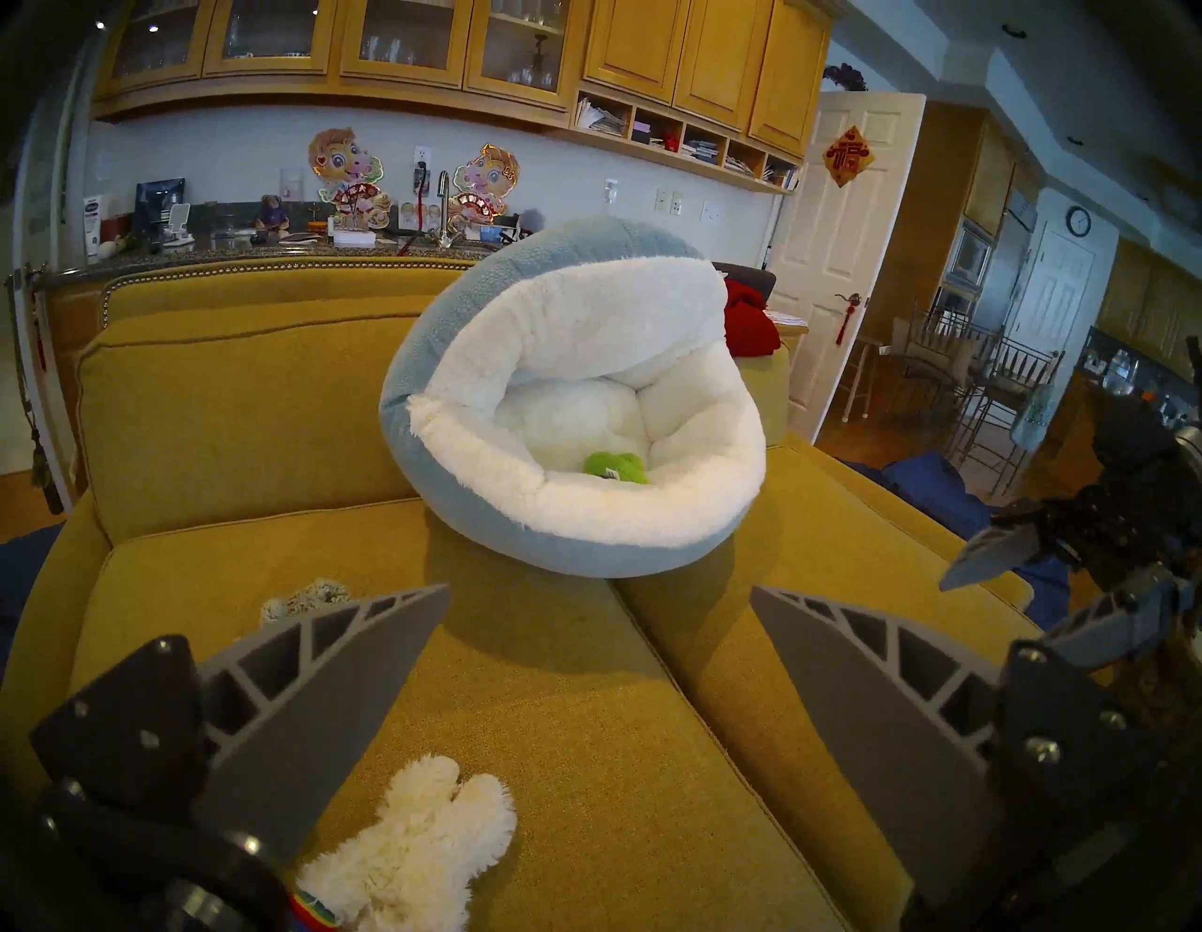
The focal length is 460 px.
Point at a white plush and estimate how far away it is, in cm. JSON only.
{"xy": [582, 361], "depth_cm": 48.4}
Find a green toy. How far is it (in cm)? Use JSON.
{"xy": [623, 467], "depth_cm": 51.3}
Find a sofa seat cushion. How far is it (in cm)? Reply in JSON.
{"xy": [536, 684], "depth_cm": 39.0}
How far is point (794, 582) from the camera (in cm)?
56.1
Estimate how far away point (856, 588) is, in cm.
57.3
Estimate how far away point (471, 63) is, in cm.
134.1
